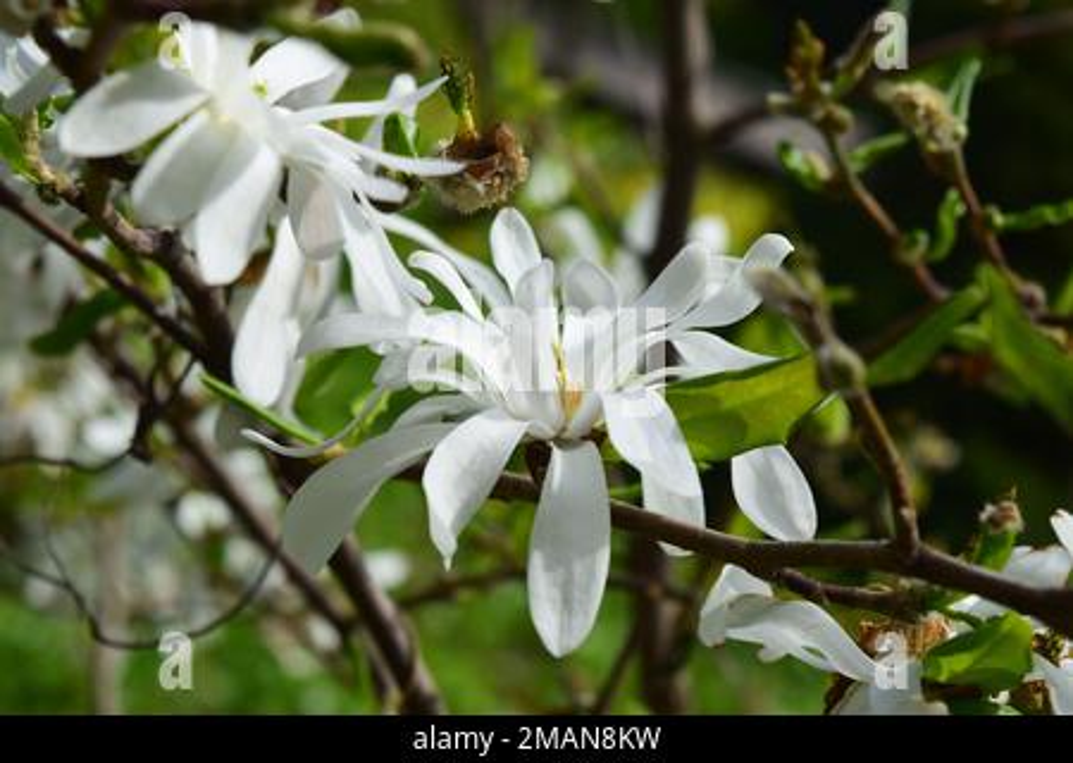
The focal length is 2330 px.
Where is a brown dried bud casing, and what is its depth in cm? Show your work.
Location: (482, 170)
Endpoints: (444, 201), (518, 141)
Span in the image = √((518 − 444)² + (201 − 141)²) = 95 px
Actual span ≈ 1.7 cm
Depth = focal length × actual span / span in the image = 2330 × 1.7 / 95 = 41.7 cm
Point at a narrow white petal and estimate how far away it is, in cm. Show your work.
Location: (568, 547)
Endpoints: (559, 656), (582, 442)
Span in the image = √((582 − 559)² + (656 − 442)²) = 215 px
Actual span ≈ 3.8 cm
Depth = focal length × actual span / span in the image = 2330 × 3.8 / 215 = 41.2 cm
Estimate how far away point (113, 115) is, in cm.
37.7
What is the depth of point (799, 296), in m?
0.358
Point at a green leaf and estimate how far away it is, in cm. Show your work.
Location: (745, 406)
Endpoints: (683, 427), (819, 385)
Span in the image = √((819 − 683)² + (427 − 385)²) = 142 px
Actual span ≈ 2.5 cm
Depth = focal length × actual span / span in the image = 2330 × 2.5 / 142 = 41.0 cm
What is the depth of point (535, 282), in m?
0.444
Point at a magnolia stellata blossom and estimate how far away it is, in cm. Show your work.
Location: (547, 401)
Endpoints: (280, 449), (766, 358)
Span in the image = √((766 − 280)² + (449 − 358)²) = 494 px
Actual span ≈ 9.0 cm
Depth = focal length × actual span / span in the image = 2330 × 9.0 / 494 = 42.4 cm
